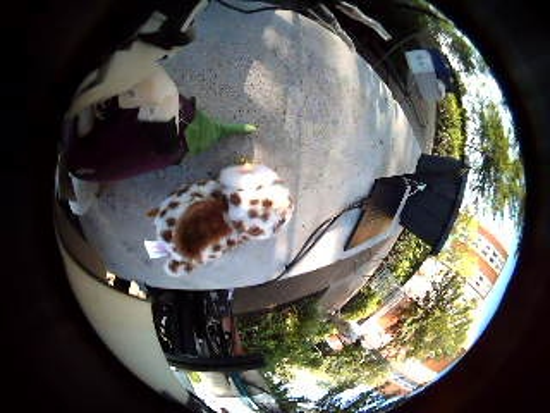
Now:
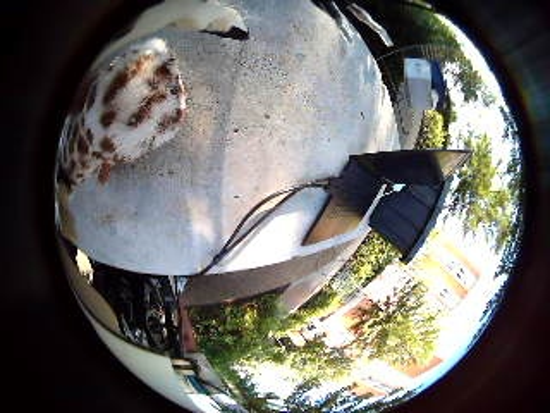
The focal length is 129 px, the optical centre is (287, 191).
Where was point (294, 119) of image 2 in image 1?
[336, 171]
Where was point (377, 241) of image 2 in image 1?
[412, 236]
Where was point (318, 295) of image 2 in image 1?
[356, 296]
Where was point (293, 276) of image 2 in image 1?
[331, 279]
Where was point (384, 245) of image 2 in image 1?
[419, 239]
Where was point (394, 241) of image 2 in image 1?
[423, 237]
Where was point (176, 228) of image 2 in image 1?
[261, 251]
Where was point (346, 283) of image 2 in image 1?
[384, 282]
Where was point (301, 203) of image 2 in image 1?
[343, 221]
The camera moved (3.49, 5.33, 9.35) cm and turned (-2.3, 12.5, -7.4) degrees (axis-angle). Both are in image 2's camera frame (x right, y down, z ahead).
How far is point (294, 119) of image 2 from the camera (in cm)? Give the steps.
Same point in image 1: (336, 171)
Lens distortion: too large to triangulate
Depth by eye ≈ 15.6 cm
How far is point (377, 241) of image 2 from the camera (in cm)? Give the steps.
Same point in image 1: (412, 236)
Lens distortion: too large to triangulate
Depth by eye ≈ 337.5 cm
